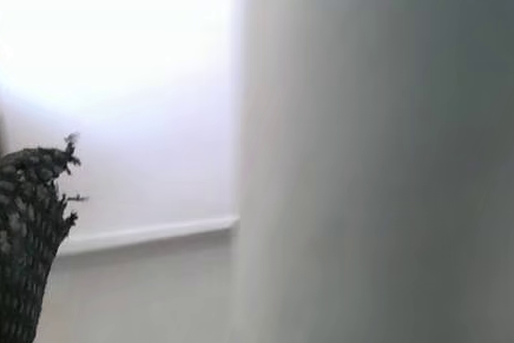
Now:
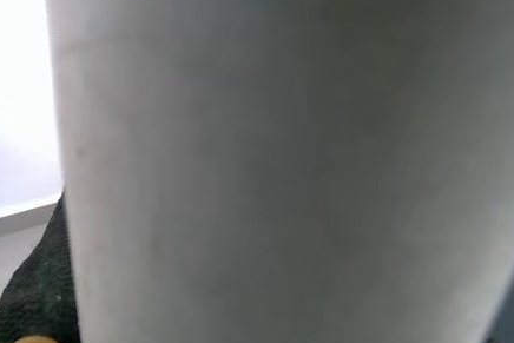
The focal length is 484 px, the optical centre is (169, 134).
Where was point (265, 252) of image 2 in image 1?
out of view
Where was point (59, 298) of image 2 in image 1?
on the gripper
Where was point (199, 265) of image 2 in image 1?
out of view
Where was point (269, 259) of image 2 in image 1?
out of view
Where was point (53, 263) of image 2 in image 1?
on the gripper
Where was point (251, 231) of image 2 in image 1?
out of view
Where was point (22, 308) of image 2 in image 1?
on the gripper
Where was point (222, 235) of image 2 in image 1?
out of view
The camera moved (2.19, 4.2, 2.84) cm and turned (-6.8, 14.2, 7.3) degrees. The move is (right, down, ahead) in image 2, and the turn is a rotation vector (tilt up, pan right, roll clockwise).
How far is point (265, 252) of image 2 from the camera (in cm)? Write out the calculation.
Match in image 1: out of view, so can't triangulate
Depth by eye ≈ 6.1 cm
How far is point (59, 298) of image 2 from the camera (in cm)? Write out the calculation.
Match in image 1: it moves with the camera, so can't triangulate
Depth by eye ≈ 7.6 cm
